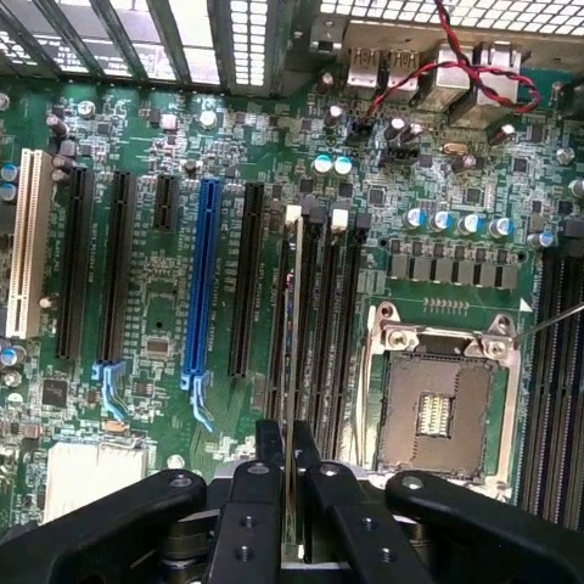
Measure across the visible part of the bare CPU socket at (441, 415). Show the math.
True size ≈ 4.9 cm
Edges: (382, 410), (485, 420)
Size in pixels = sqrt((485 - 382)^2 + (420 - 410)^2) = 103 px
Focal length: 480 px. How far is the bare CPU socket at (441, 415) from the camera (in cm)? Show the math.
Distance from the camera = focal length * true size / size in pixels = 480 * 4.9 / 103 = 22.8 cm
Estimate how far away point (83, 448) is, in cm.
22.4
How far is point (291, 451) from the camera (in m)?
0.13
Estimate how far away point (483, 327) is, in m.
0.23
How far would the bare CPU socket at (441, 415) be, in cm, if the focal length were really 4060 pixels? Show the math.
Distance from the camera = focal length * true size / size in pixels = 4060 * 4.9 / 103 = 193.1 cm
